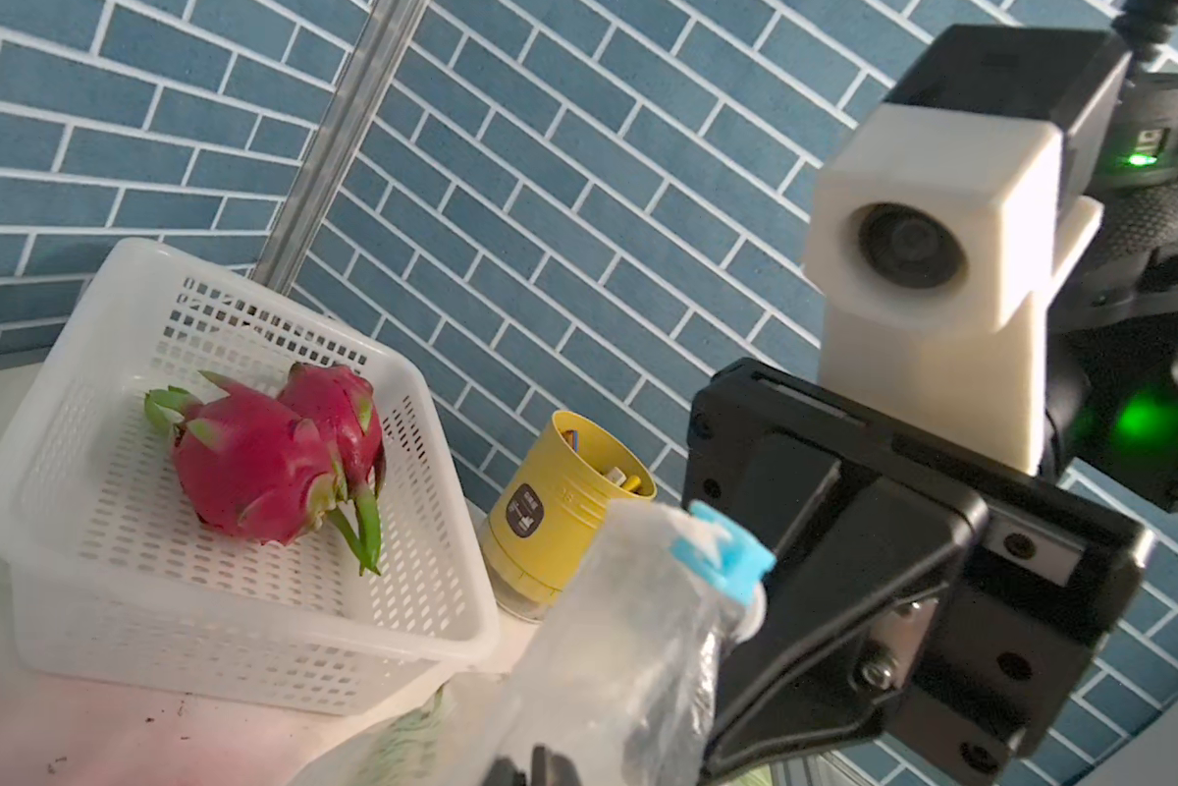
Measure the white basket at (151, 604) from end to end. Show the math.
Actual size ≈ 26.3 cm
Edge pixels: (16, 412), (494, 645)
Size in the image = √((494 − 16)² + (645 − 412)²) = 532 px
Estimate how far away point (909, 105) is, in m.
0.116
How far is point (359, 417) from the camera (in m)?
0.522
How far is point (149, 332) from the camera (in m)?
0.524
